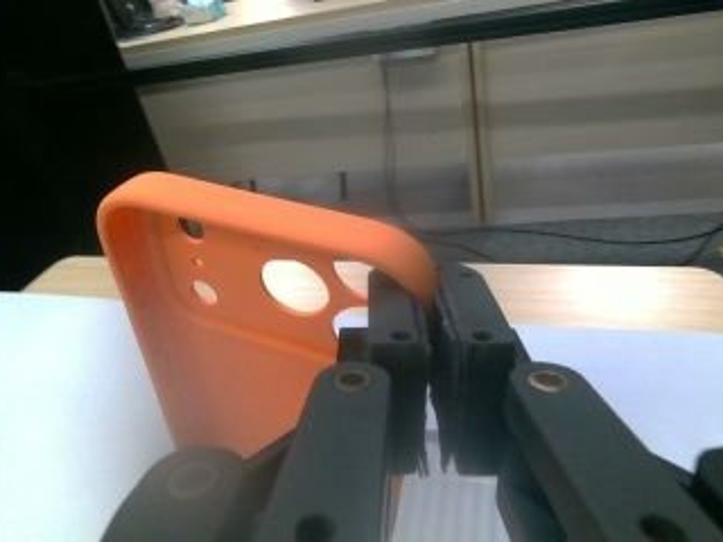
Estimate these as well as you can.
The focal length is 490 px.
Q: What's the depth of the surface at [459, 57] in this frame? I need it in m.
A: 1.320m
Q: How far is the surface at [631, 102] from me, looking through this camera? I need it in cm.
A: 128.2cm
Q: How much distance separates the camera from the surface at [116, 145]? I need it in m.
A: 1.344m
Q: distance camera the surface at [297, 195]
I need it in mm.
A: 2123mm
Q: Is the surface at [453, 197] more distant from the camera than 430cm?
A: Nope
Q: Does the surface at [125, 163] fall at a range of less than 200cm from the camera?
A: Yep
